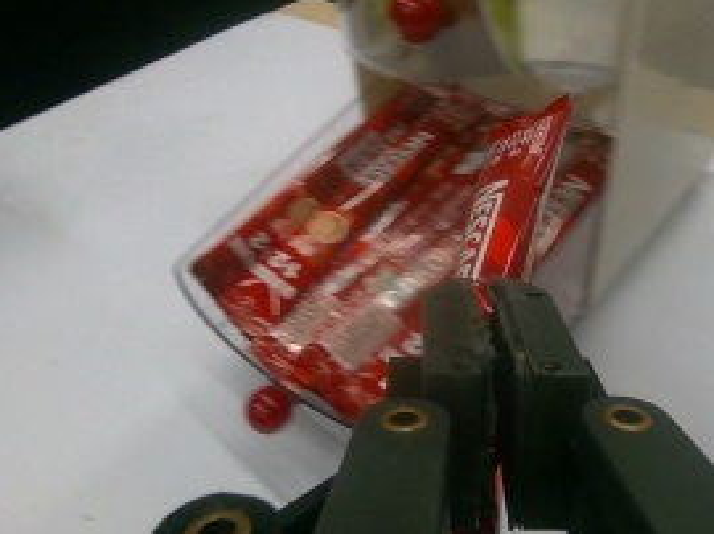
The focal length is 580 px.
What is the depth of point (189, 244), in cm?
32.9
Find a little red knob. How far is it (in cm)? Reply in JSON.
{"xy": [268, 408], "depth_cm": 20.2}
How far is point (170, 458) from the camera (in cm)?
23.4
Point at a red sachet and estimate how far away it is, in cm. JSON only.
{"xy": [524, 178], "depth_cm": 14.1}
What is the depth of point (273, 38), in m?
0.521
